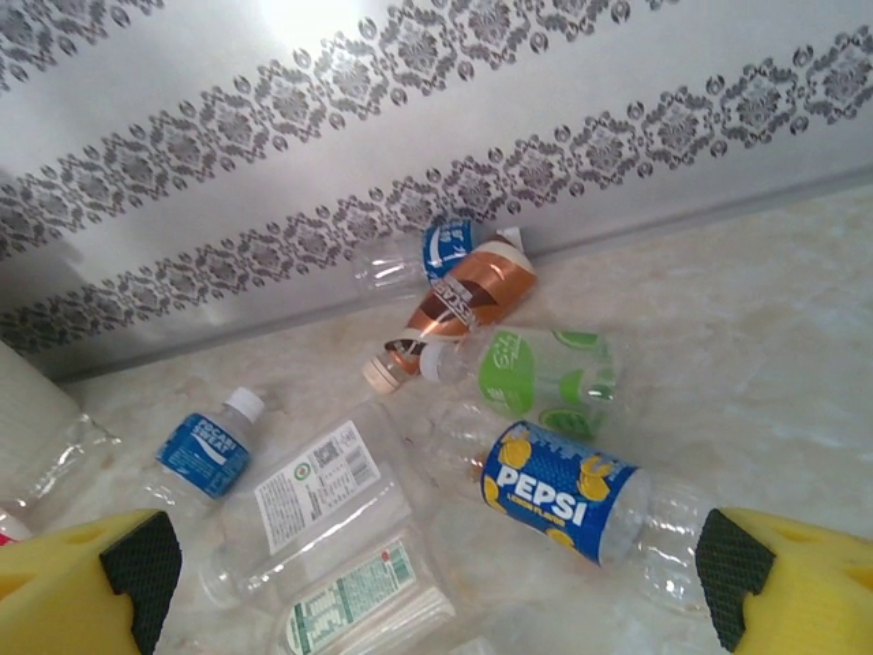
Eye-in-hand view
1. If the blue label at pixel (205, 457) is going to bump into the brown-labelled bottle at pixel (464, 307) by moving sideways, it has to move which way in the picture, right or left?
Right.
2. If the gripper slid straight sideways into the blue-labelled Pepsi bottle at pixel (565, 513), which side of the blue-labelled Pepsi bottle at pixel (565, 513), as the camera sees it, would not take the hit, right or left?
Right.
3. Which side of the blue label at pixel (205, 457) would you tap to send it toward the middle of the picture, left or right?
Left.
4. Would an on-camera flash light the blue label at pixel (205, 457) more strongly than the blue-labelled Pepsi bottle at pixel (565, 513)?
No.
5. If the green-labelled bottle at pixel (539, 375) and the white-labelled bottle at pixel (321, 493) traded places, would the white-labelled bottle at pixel (321, 493) end up to the left or right of the green-labelled bottle at pixel (539, 375)?
Right.
6. Would the blue-labelled Pepsi bottle at pixel (565, 513) have to move rightward in the image to sit directly above or below the white-labelled bottle at pixel (321, 493)?
No.
